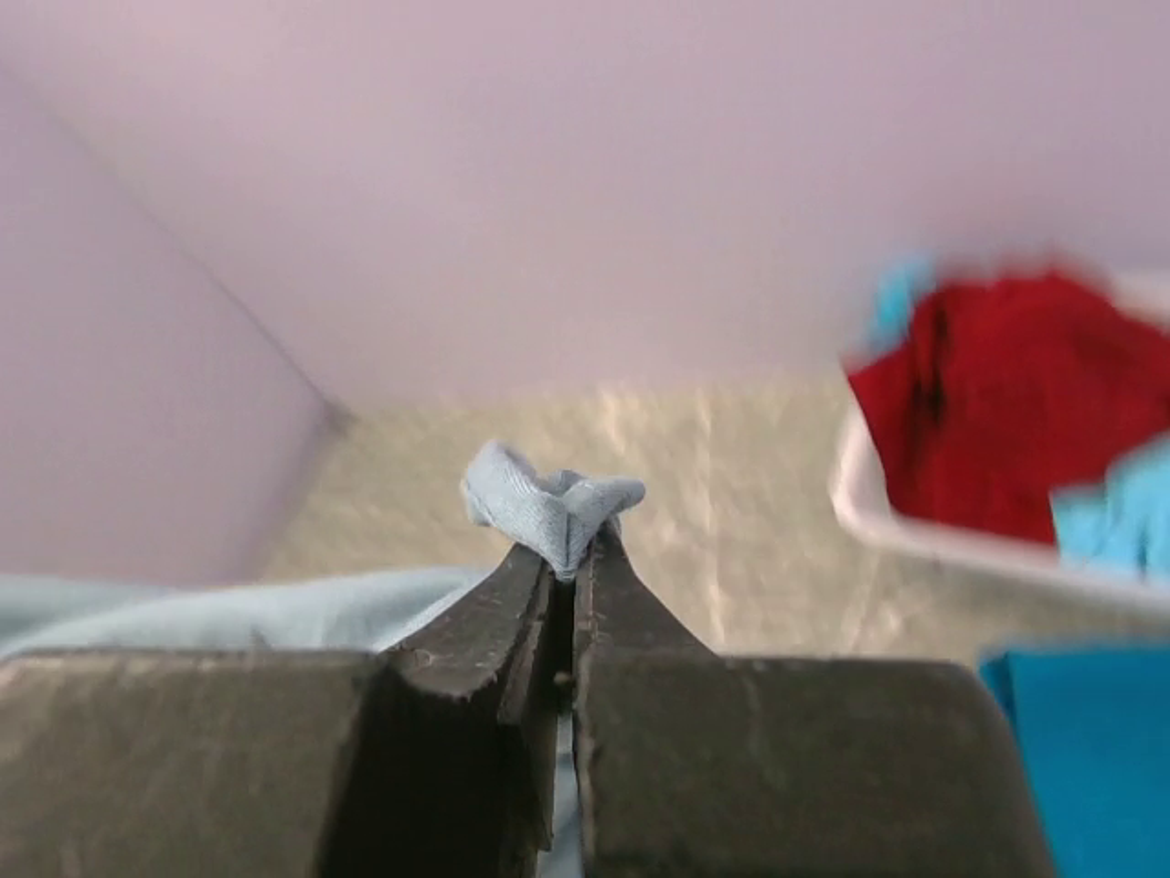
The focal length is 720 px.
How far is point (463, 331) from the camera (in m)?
0.860
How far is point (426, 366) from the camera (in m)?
0.933
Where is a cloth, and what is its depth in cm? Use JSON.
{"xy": [1017, 385], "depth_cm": 53.6}
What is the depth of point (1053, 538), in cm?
52.4
